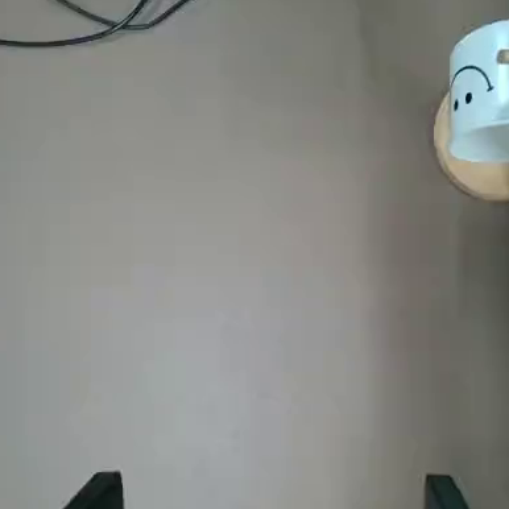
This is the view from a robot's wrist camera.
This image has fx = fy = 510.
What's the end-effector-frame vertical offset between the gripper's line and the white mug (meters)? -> 0.172 meters up
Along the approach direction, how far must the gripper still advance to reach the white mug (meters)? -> 0.261 meters
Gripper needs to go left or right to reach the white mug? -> right
